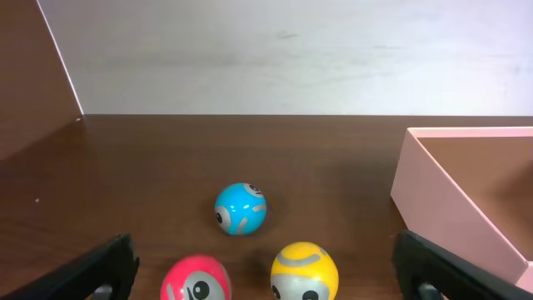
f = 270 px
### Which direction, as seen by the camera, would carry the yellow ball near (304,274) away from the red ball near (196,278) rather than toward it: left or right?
right

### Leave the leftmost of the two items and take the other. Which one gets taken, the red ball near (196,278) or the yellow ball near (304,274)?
the yellow ball

